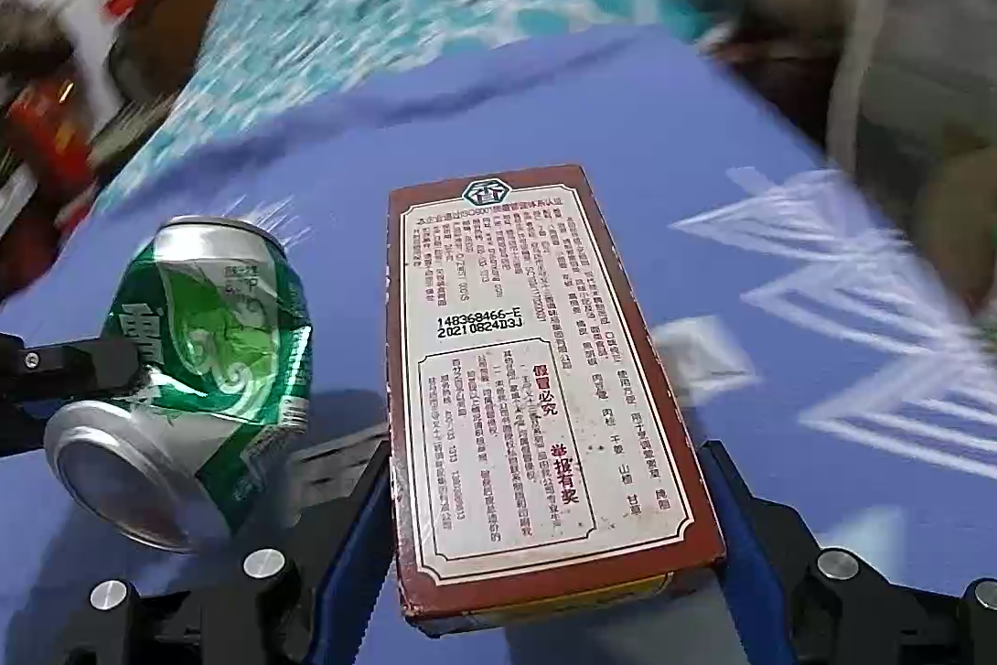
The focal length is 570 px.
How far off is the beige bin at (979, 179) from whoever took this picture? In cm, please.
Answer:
25.7
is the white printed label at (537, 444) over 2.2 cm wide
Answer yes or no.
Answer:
yes
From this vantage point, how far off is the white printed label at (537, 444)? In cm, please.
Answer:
10.0
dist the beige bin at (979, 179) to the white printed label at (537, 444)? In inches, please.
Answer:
12.6
